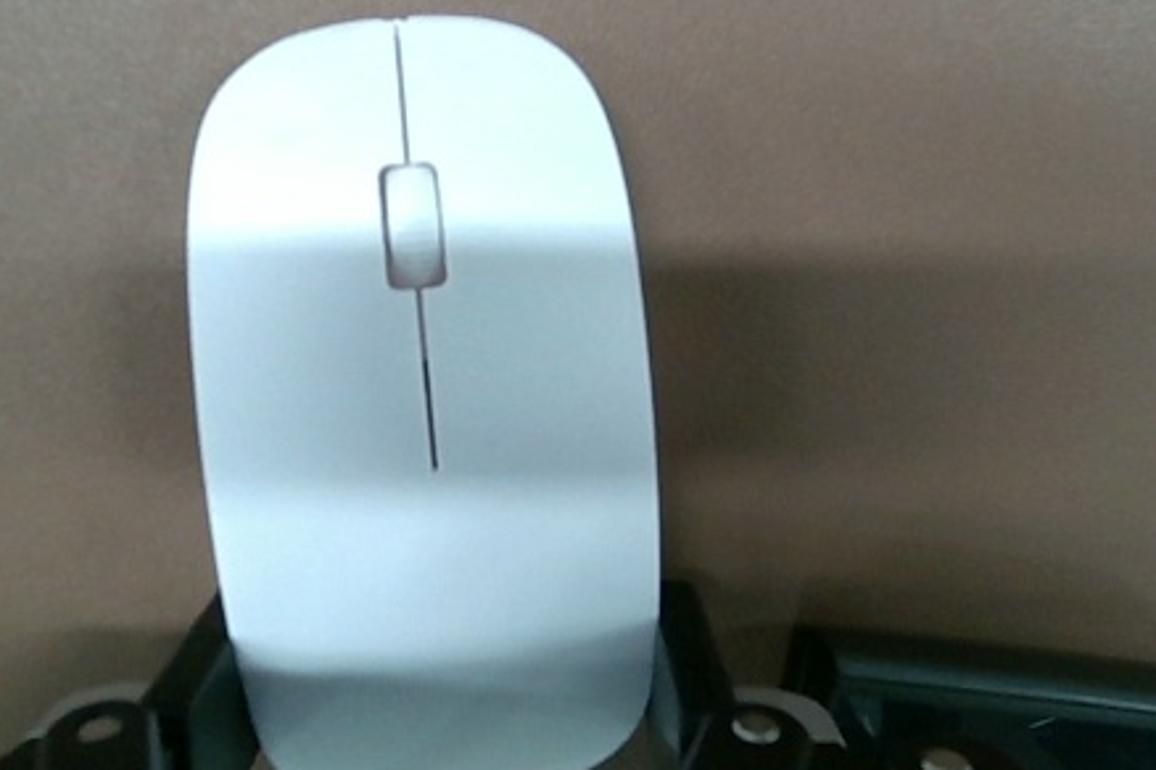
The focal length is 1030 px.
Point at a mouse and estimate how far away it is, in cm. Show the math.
Position in the image: (420, 325)
Edge pixels: (198, 433), (650, 388)
Span in the image = √((650 − 198)² + (433 − 388)²) = 454 px
Physical span ≈ 5.9 cm
Depth = focal length × physical span ÷ span in the image = 1030 × 5.9 ÷ 454 = 13.4 cm
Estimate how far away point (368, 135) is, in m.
0.13
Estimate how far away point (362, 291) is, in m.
0.13
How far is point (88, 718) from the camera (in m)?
0.12
